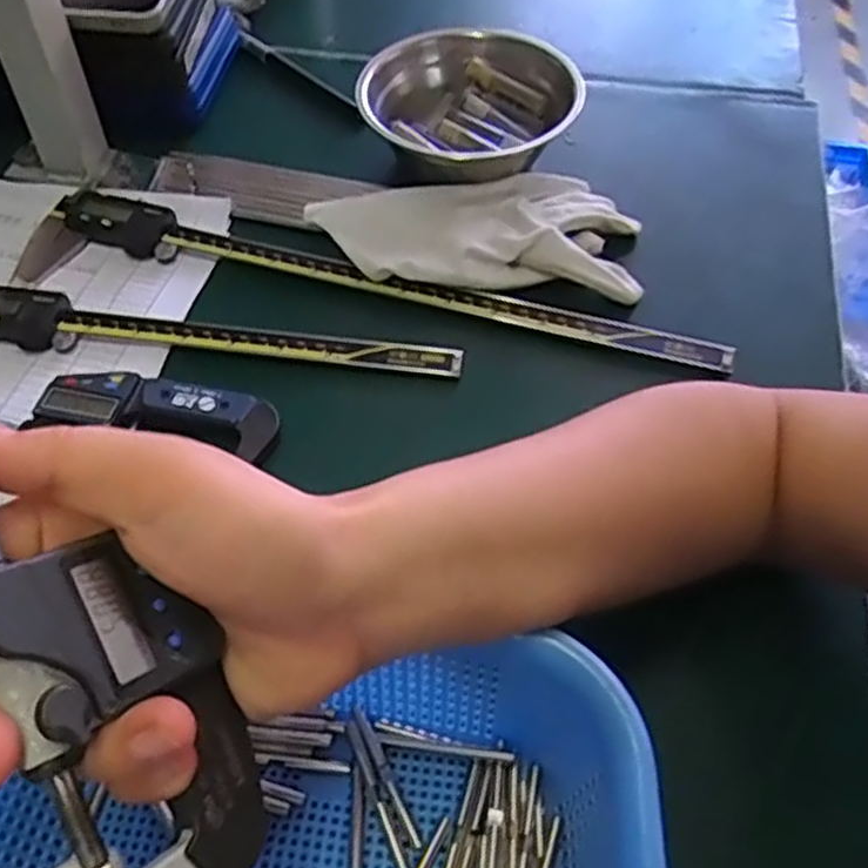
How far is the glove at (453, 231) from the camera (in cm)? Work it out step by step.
Endpoints: (311, 203), (636, 235)
Actual size ≈ 18.2 cm
Apparent size = sqrt((636 - 311)^2 + (235 - 203)^2) = 327 px
Focal length ≈ 850 px
Distance from the camera = focal length * actual size / apparent size = 850 * 18.2 / 327 = 47.3 cm
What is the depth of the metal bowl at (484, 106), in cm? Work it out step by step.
Endpoints: (355, 104), (585, 104)
Actual size ≈ 13.9 cm
Apparent size = 585 - 355 = 230 px
Distance from the camera = focal length * actual size / apparent size = 850 * 13.9 / 230 = 51.4 cm
